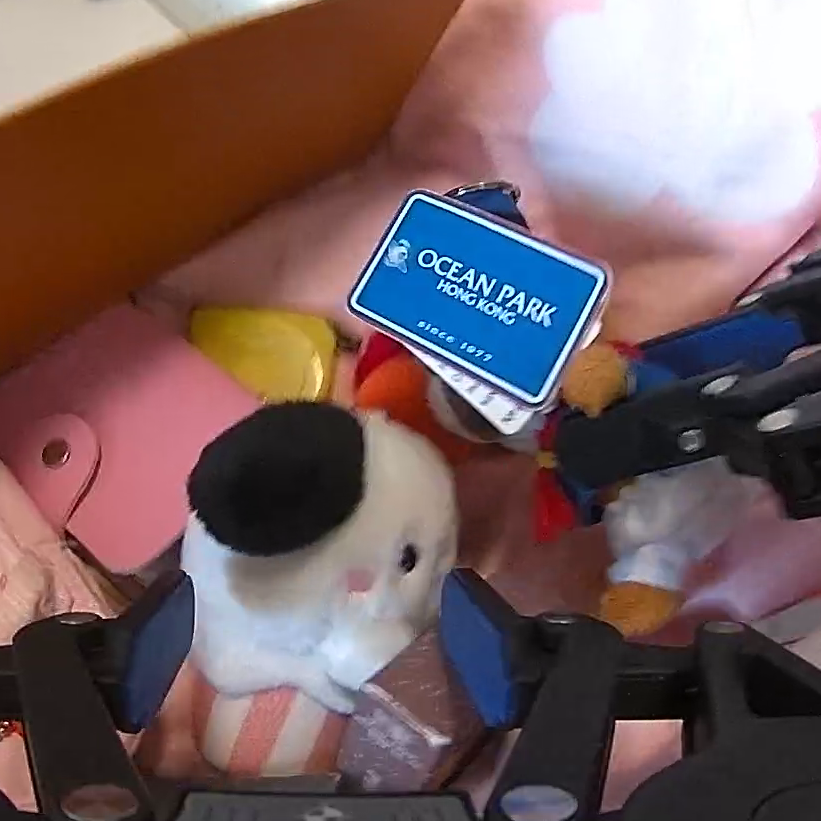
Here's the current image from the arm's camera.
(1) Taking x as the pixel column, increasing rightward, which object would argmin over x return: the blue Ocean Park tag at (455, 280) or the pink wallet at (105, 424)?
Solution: the pink wallet
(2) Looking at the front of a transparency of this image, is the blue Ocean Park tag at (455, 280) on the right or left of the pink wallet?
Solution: right
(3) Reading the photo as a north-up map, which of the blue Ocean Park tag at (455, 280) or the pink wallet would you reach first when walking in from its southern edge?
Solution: the pink wallet
